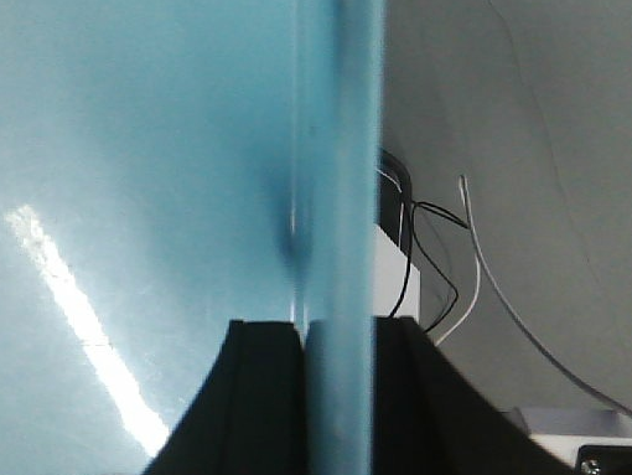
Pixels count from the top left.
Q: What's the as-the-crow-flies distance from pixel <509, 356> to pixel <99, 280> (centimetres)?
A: 124 centimetres
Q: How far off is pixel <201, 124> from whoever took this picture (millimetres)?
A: 150 millimetres
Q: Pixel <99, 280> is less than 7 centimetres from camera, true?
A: No
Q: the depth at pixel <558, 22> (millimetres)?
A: 930 millimetres
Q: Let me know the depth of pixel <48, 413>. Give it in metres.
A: 0.18 metres
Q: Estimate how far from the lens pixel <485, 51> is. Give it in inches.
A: 37 inches
